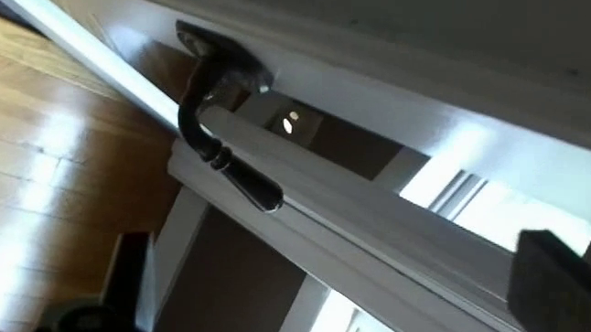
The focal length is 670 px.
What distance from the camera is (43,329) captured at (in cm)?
11.4

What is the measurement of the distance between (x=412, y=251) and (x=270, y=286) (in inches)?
16.38

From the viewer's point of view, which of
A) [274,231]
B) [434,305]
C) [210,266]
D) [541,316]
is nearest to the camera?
[541,316]

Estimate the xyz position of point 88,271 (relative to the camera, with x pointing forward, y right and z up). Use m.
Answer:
(1.443, -0.459, -0.234)

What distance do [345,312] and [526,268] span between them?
3.777ft

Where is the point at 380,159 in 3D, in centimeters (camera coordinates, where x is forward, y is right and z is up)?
(115.2, 13.9, 1.0)

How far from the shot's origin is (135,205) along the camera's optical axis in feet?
4.797

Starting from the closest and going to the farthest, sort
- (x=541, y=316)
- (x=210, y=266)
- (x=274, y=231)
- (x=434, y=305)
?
1. (x=541, y=316)
2. (x=434, y=305)
3. (x=274, y=231)
4. (x=210, y=266)

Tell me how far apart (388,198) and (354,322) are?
0.316m

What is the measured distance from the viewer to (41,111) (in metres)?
1.233

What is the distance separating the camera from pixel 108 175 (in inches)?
54.54

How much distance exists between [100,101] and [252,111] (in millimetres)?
308

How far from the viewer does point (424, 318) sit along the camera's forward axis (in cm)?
99.8

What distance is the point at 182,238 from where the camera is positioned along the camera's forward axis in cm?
152.3

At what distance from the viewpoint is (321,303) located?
1.248 metres

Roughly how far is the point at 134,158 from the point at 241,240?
29.1 centimetres

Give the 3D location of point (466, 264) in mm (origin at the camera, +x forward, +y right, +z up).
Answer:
(977, 235, -139)

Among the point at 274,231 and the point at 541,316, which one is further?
the point at 274,231

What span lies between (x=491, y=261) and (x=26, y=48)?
85.8 centimetres

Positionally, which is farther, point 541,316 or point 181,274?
point 181,274

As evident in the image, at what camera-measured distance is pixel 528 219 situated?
3.600 ft

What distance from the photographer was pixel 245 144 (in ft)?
4.171

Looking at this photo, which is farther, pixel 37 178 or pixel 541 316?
pixel 37 178
